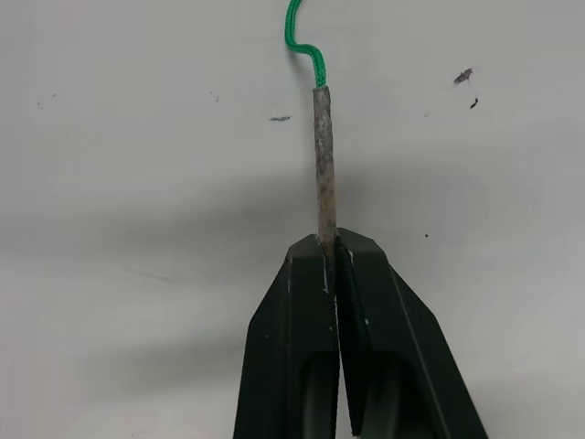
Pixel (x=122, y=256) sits 4.1 inches from the camera.
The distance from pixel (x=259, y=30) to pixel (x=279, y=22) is 0.3 inches.
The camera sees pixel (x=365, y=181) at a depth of 4.3 inches.
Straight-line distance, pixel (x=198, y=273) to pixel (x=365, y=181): 2.2 inches.
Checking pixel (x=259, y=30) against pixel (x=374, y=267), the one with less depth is pixel (x=374, y=267).
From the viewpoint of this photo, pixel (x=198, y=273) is 4.1 inches away.
